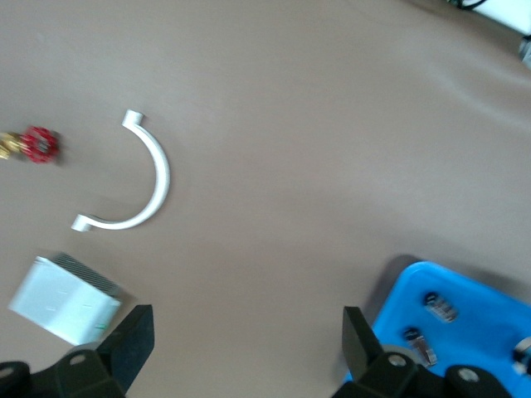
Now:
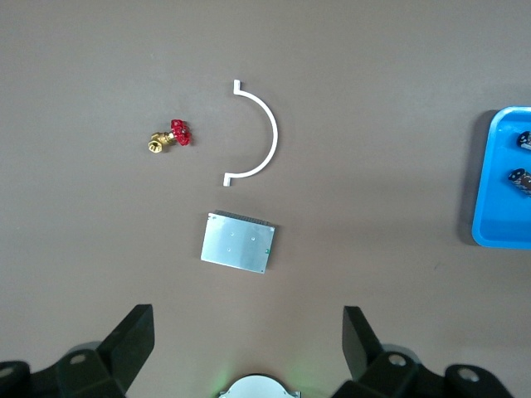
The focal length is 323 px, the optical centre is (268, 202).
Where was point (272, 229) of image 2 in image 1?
[116, 302]
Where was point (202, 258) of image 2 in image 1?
[11, 307]
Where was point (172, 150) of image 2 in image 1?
[26, 162]
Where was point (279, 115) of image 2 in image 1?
[175, 170]
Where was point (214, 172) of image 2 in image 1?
[73, 208]
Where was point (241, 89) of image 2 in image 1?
[139, 123]
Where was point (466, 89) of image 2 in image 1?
[393, 222]
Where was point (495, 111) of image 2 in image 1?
[412, 259]
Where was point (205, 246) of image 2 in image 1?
[19, 294]
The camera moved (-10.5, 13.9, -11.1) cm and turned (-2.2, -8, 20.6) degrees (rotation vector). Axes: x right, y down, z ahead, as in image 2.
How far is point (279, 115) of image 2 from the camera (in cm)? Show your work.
In image 1: (175, 170)
Lens distortion: small
Without the rotation = (175, 170) rotated by (2.2, 8, -20.6) degrees = (214, 185)
Parallax in y = 185 - 115 = 70 px
Pixels from centre = 185 - 202 = -17 px
Depth = (focal length × move down - pixels from centre × move ahead) / parallax = (323 × 13.9 - (-17) × (-11.1)) / 70 = (4489.7 - 188.7) / 70 = 4301 / 70 = 61.4 cm
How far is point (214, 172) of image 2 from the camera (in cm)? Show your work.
In image 1: (73, 208)
Lens distortion: small
Without the rotation = (73, 208) rotated by (2.2, 8, -20.6) degrees = (141, 252)
Parallax in y = 252 - 172 = 80 px
Pixels from centre = 252 - 202 = 50 px
Depth = (focal length × move down - pixels from centre × move ahead) / parallax = (323 × 13.9 - 50 × (-11.1)) / 80 = (4489.7 - (-555)) / 80 = 5044.7 / 80 = 63.1 cm
